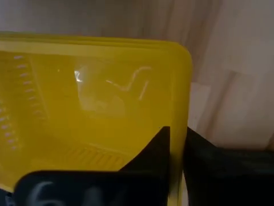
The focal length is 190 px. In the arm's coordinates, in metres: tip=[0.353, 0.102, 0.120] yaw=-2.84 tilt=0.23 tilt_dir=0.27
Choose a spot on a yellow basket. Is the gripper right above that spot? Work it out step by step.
Yellow basket: pixel (91, 114)
Where the gripper would land: (193, 85)
Gap right in the image ≈ -0.103 m
Gap up in the image ≈ -0.021 m
Image right, in the arm's axes = (cos(yaw), sin(yaw)) = (cos(-2.84), sin(-2.84)) = (-0.955, -0.297)
Image up, in the arm's axes = (-sin(yaw), cos(yaw)) = (0.297, -0.955)
Move = gap right * image right + gap up * image up = -0.103 * (-0.955, -0.297) + (-0.021) * (0.297, -0.955) = (0.092, 0.051) m
New position = tip + move = (0.353, 0.102) + (0.092, 0.051) = (0.445, 0.153) m
Length of the move = sqrt(0.092^2 + 0.051^2) = 0.105 m
Lined up (within 0.02 m)? 0.105 >= 0.02, so no
